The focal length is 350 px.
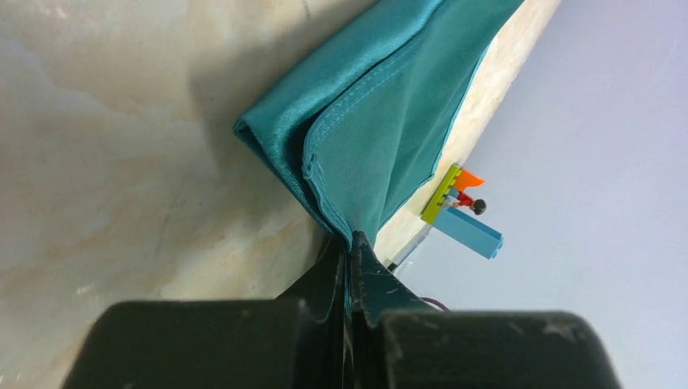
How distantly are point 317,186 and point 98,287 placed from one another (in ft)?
0.233

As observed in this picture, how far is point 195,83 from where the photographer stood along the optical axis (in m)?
0.084

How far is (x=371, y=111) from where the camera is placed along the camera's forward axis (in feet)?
0.469

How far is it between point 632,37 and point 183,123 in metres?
0.637

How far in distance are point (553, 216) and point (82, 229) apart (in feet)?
2.304

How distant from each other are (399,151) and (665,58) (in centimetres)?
51.6

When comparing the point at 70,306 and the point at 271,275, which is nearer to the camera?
the point at 70,306

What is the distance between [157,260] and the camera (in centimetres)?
11.0

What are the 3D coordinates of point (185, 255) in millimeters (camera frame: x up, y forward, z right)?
(-21, 121, -57)

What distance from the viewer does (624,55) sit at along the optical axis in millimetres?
505

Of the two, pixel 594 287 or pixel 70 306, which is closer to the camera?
pixel 70 306

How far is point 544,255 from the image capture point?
66.3 cm

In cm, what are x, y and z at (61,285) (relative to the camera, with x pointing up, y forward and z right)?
(-2.3, 8.6, -7.2)

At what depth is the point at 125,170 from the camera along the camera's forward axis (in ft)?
0.271

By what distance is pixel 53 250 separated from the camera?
0.260 ft

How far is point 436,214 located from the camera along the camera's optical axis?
0.534m

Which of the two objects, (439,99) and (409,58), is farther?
(439,99)

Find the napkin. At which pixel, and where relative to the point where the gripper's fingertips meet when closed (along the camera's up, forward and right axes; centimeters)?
(382, 113), offset (5.4, 0.2, 1.4)
